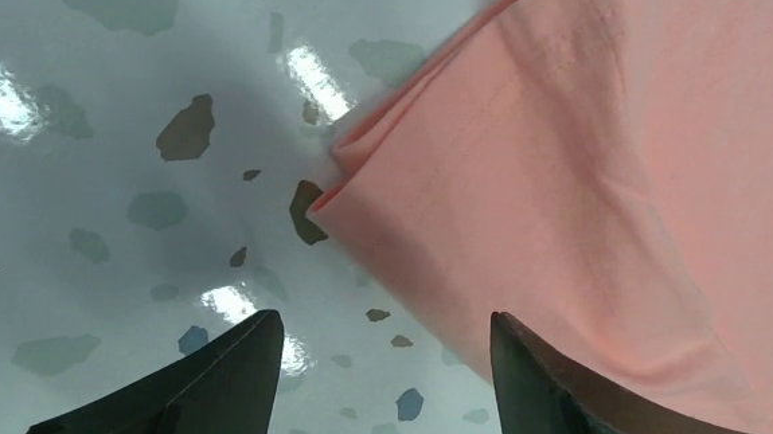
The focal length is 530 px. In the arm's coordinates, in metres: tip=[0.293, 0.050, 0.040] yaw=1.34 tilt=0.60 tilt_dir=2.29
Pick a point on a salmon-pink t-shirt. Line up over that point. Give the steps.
Salmon-pink t-shirt: at (602, 169)
Where the gripper would land: (350, 274)
Offset right in the picture ~ 0.077 m
Offset up in the picture ~ 0.037 m
Picture right, in the arm's axes = (cos(yaw), sin(yaw)) = (cos(1.34), sin(1.34)) = (0.229, 0.973)
Picture up, in the arm's axes = (-sin(yaw), cos(yaw)) = (-0.973, 0.229)
Move = offset right * picture right + offset up * picture up = 0.077 * (0.229, 0.973) + 0.037 * (-0.973, 0.229) = (-0.018, 0.083) m
Goal = tip + move = (0.293, 0.050) + (-0.018, 0.083) = (0.275, 0.133) m
Length of the move = sqrt((-0.018)**2 + 0.083**2) = 0.085 m
Already lined up (within 0.02 m)? 0.085 >= 0.02, so no
